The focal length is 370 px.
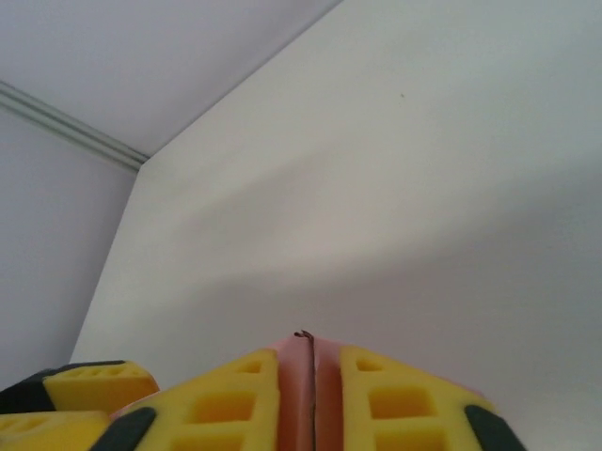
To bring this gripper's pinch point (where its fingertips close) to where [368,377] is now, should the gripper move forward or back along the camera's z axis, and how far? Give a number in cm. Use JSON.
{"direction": "back", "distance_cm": 1.9}

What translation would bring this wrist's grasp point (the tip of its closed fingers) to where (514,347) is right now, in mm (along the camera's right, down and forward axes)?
(83, 13, 51)

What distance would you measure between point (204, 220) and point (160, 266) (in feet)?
0.318

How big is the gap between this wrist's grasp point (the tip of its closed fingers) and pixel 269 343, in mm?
164

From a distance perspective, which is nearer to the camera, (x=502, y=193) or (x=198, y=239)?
(x=502, y=193)

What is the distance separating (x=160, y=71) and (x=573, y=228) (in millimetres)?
572

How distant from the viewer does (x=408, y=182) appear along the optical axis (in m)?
0.217

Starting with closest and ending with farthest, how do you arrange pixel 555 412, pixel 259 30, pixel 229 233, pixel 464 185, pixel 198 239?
pixel 555 412
pixel 464 185
pixel 229 233
pixel 198 239
pixel 259 30

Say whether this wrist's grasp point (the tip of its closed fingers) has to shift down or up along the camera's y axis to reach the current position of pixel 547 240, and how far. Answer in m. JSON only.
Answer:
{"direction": "up", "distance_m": 0.030}

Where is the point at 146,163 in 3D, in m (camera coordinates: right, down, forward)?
(-0.304, -0.119, 0.711)

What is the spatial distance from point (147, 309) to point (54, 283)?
0.320m

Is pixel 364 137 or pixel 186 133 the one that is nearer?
pixel 364 137

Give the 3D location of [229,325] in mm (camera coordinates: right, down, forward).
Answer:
(-58, 80, 292)

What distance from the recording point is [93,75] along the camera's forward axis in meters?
0.577

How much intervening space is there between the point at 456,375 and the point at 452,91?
0.160 metres

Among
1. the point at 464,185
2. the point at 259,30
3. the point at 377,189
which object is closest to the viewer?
the point at 464,185

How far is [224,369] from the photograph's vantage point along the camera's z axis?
0.261ft

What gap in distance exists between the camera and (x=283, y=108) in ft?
1.229

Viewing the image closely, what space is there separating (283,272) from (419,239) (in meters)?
0.109

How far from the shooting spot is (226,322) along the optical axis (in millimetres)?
297

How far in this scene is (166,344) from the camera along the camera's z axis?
359mm

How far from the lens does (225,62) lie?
522 millimetres

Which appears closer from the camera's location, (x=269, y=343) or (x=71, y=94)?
(x=269, y=343)

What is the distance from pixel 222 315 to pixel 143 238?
0.298 meters

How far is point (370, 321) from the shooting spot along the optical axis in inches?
7.81

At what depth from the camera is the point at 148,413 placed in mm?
62

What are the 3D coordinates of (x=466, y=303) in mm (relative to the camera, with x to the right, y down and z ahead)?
(74, 36, 165)
